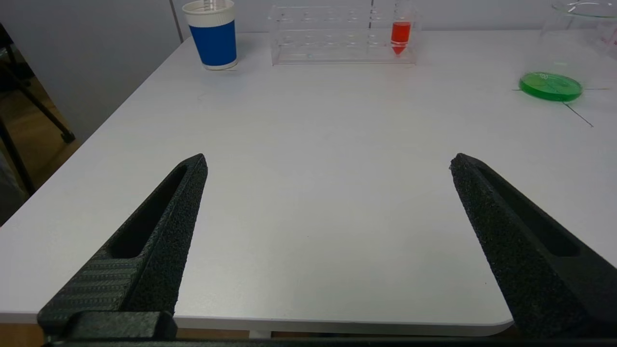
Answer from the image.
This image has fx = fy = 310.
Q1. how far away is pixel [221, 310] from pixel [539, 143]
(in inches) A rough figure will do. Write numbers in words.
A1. Fourteen inches.

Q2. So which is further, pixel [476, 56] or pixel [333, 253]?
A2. Pixel [476, 56].

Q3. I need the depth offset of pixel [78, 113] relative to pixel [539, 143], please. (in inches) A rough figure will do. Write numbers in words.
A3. Twenty-two inches.

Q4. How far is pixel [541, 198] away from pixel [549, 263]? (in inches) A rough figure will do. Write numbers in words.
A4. Ten inches.

